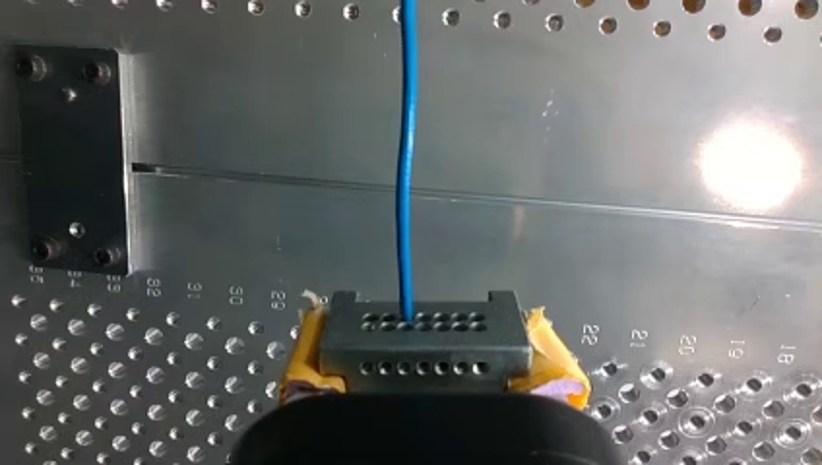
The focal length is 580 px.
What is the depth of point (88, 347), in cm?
28.6
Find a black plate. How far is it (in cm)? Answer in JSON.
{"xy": [70, 159], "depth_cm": 26.1}
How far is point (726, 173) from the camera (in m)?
0.231
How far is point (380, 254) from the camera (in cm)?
25.7
